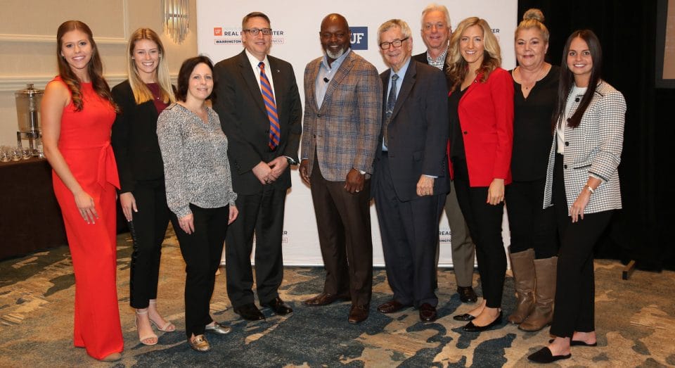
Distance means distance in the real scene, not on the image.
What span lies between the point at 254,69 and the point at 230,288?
1359mm

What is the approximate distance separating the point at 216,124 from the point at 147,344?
1.29m

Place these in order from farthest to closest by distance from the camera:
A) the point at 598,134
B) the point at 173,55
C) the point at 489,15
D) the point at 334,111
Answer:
the point at 173,55 → the point at 489,15 → the point at 334,111 → the point at 598,134

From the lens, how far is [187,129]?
3168mm

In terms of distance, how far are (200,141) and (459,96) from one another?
1483 mm

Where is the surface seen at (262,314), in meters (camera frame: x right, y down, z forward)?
(-0.46, 0.81, 3.94)

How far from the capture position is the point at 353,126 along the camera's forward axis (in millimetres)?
3740

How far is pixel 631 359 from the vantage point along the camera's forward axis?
3.32 metres

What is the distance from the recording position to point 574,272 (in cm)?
315

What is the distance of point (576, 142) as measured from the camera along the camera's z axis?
3150mm

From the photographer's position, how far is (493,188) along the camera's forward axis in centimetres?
347

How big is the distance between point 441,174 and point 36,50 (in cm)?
419

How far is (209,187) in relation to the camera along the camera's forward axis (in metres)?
3.25

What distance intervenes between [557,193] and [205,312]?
197 cm

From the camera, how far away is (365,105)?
368 cm

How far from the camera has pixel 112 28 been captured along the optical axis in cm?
663

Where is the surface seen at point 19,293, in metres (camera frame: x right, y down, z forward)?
(-2.23, 0.77, 4.48)

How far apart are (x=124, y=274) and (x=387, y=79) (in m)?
2.55

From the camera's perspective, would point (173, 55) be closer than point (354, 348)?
No

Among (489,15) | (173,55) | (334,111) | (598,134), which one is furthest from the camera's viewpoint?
(173,55)

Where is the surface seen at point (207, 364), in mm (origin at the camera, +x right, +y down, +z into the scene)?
(-672, 931, 3283)

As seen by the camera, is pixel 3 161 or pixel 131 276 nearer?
pixel 131 276
